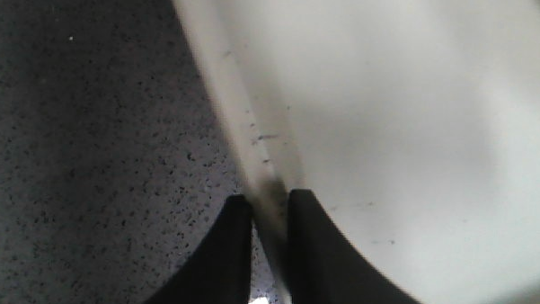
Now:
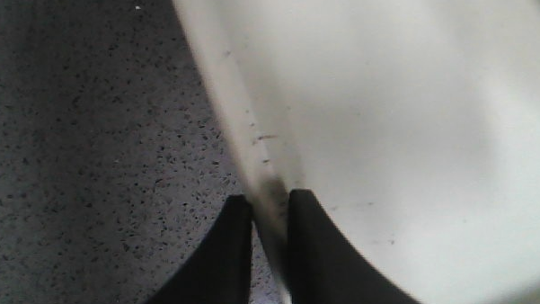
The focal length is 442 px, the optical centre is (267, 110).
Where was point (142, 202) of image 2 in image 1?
[96, 81]
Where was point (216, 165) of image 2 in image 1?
[172, 46]
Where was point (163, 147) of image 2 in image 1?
[117, 27]
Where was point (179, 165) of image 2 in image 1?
[134, 45]
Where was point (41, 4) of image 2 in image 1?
out of view
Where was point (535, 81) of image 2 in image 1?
out of view
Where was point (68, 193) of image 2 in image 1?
[22, 70]
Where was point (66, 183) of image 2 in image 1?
[19, 59]
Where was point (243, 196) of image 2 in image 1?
on the gripper
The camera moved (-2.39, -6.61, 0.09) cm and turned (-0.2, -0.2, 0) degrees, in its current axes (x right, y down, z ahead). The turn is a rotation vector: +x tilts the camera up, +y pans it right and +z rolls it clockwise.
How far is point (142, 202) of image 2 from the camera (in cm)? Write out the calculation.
Same point in image 1: (96, 81)
Lens distortion: small
Corrected for the turn = (96, 81) rotated by (0.2, 0.2, 0) degrees = (98, 79)
Disparity in y = 79 - 202 = -123 px
Pixels from centre = 79 - 110 = -31 px
Depth = (focal length * move down - pixels from centre * move ahead) / disparity = (442 * (-6.61) - (-31) * 0.09) / (-123) = (-2921.62 - (-2.79)) / (-123) = -2918.83 / (-123) = 23.7 cm
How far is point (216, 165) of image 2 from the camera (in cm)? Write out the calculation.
Same point in image 1: (172, 46)
Lens distortion: small
Corrected for the turn = (172, 46) rotated by (0.2, 0.2, 0) degrees = (174, 44)
Disparity in y = 44 - 165 = -121 px
Pixels from centre = 44 - 110 = -66 px
Depth = (focal length * move down - pixels from centre * move ahead) / disparity = (442 * (-6.61) - (-66) * 0.09) / (-121) = (-2921.62 - (-5.94)) / (-121) = -2915.68 / (-121) = 24.1 cm
